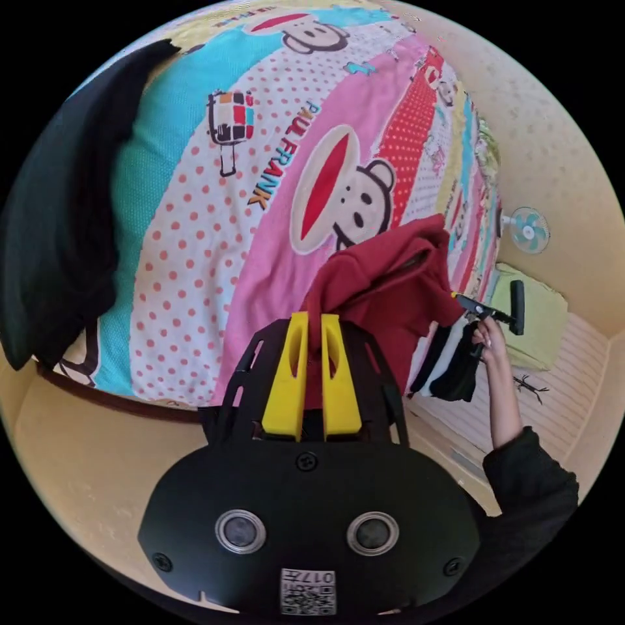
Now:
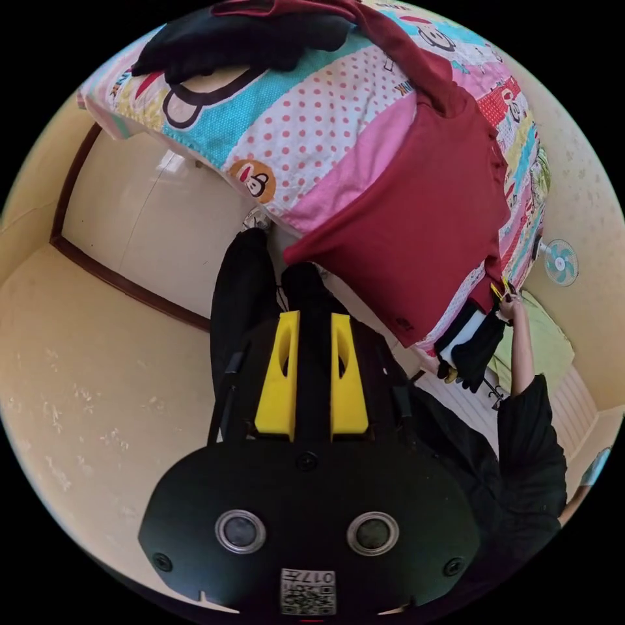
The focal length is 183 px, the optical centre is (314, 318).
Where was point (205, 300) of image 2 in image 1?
hidden
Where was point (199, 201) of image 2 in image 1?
hidden
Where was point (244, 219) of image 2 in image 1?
hidden
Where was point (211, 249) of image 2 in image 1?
hidden
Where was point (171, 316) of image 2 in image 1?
[167, 417]
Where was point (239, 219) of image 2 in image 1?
hidden
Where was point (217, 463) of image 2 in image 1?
on the gripper
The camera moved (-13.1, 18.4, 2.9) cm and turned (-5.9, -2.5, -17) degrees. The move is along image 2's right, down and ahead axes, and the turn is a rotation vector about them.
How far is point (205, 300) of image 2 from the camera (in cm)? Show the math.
Match in image 1: hidden, so can't triangulate
Estimated depth ≈ 72.9 cm
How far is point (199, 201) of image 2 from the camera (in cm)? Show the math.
Match in image 1: hidden, so can't triangulate
Estimated depth ≈ 51.9 cm
